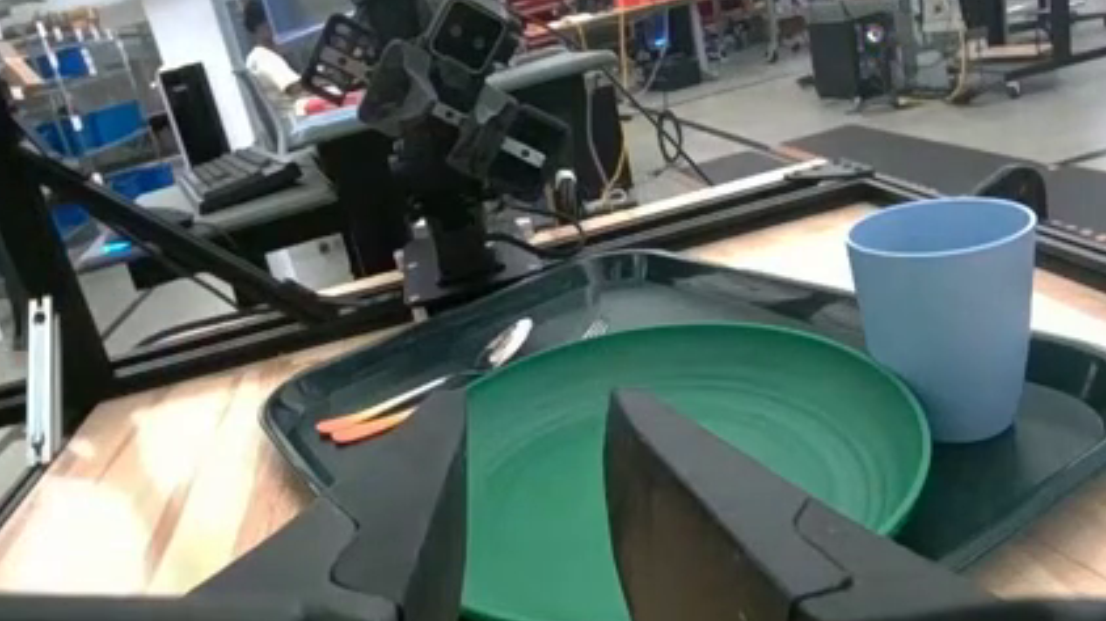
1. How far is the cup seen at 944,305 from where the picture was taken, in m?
Close to 0.381 m.
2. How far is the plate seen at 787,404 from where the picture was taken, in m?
Close to 0.429 m.
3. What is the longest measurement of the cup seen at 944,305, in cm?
around 12.3 cm
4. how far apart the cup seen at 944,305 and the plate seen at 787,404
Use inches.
Around 3.5 in, point to point.
